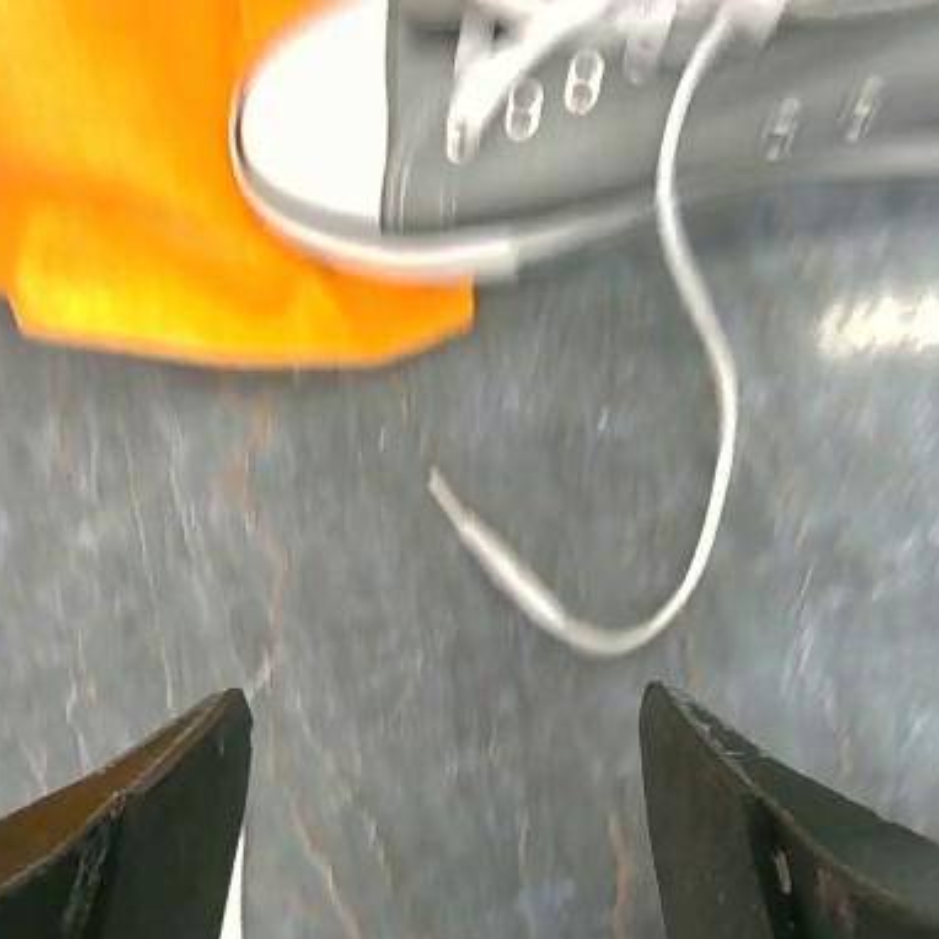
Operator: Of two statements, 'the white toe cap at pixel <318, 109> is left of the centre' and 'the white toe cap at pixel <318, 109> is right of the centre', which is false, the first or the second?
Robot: the second
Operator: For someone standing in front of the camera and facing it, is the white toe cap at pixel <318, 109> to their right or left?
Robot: right
